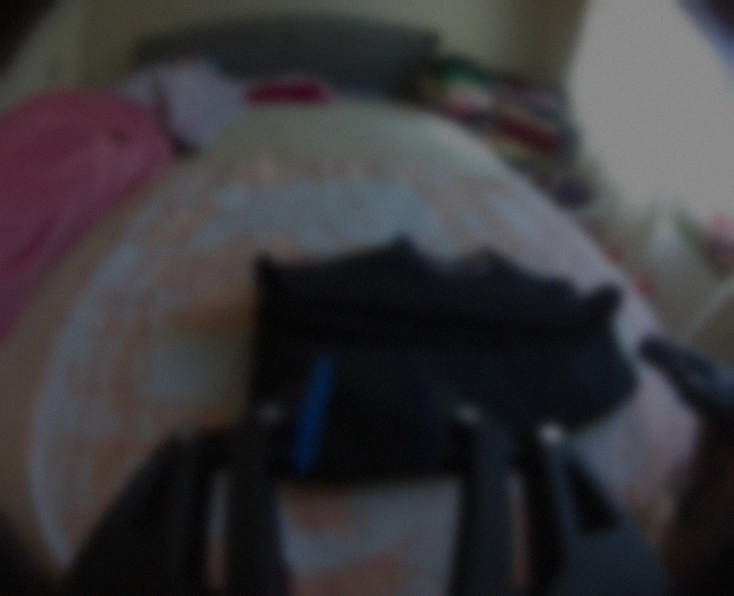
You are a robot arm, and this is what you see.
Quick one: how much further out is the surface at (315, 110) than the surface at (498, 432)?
94 centimeters
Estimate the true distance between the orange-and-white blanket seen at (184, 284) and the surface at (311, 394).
25 centimeters
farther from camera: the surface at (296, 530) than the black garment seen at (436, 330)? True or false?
false
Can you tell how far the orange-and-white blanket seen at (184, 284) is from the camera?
26 centimeters
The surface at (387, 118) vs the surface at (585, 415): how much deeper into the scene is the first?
82 centimeters
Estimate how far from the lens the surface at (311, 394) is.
9 centimeters
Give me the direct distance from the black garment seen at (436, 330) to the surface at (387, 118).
109 centimeters
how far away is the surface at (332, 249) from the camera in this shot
34 centimeters
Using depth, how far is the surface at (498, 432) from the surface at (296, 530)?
16 centimeters
